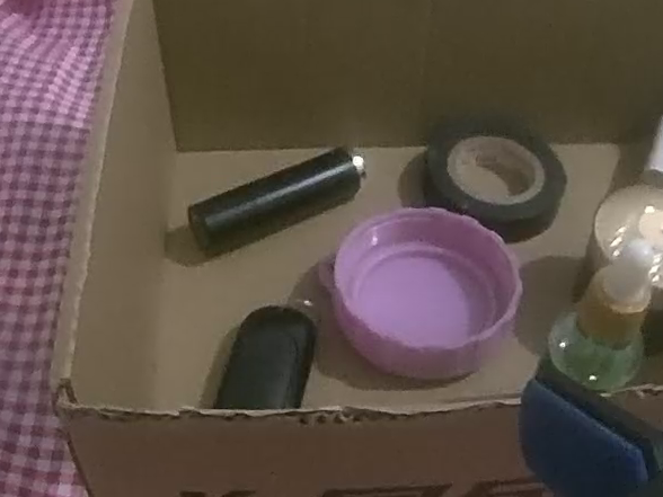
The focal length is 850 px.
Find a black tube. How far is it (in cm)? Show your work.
Position in the image: (276, 201)
Edges: (190, 236), (364, 166)
Apparent span = √((364 - 190)² + (236 - 166)²) = 188 px
True span ≈ 8.1 cm
Distance from the camera = focal length · true span / apparent span = 850 · 8.1 / 188 = 36.6 cm
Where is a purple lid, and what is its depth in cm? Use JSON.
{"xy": [422, 293], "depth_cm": 32.5}
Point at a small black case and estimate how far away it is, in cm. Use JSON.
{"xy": [264, 355], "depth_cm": 30.2}
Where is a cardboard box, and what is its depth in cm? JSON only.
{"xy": [315, 495], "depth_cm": 20.7}
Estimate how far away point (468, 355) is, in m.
0.296
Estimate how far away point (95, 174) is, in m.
0.234
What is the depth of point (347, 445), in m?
0.186
